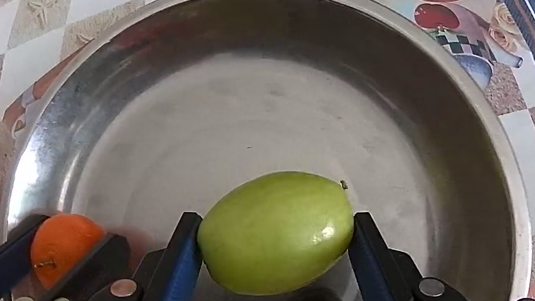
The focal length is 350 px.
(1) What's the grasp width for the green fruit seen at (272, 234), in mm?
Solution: 49 millimetres
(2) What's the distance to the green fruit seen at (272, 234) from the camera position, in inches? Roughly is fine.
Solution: 4 inches
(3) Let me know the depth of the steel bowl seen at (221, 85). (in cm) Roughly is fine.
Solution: 17 centimetres
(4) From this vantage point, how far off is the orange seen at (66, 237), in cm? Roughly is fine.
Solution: 12 centimetres
